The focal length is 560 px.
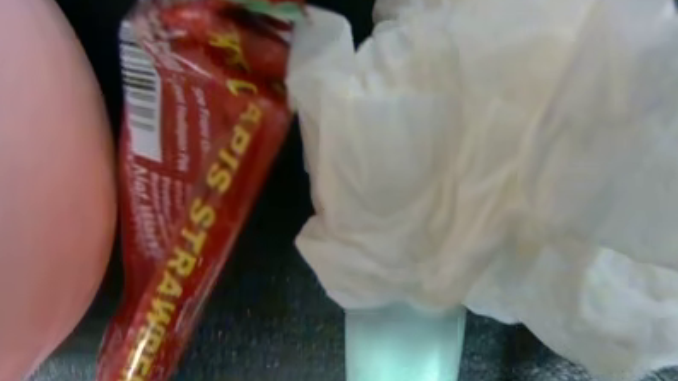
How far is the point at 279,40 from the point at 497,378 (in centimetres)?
7.3

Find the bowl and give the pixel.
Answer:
[19, 222]

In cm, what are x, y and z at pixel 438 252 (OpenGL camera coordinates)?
(1.5, -1.0, -8.4)

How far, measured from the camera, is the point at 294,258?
4.38 inches

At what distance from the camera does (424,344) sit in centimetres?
9.4

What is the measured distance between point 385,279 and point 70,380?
0.087m

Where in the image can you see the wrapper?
[181, 202]

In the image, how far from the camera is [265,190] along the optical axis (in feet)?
0.364

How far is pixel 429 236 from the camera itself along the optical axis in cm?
8.4

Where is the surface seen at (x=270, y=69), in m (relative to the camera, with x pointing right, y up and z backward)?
(-0.010, 0.018, -0.088)

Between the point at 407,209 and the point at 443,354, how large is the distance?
0.029 m

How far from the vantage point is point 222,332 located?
118 millimetres

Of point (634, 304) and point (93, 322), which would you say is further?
point (93, 322)

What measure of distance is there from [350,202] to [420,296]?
0.061ft

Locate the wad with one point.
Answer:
(521, 169)

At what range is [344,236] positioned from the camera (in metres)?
0.087

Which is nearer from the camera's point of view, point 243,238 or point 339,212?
point 339,212

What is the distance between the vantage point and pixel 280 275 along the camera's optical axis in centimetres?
11.3

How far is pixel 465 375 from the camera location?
10.5 centimetres
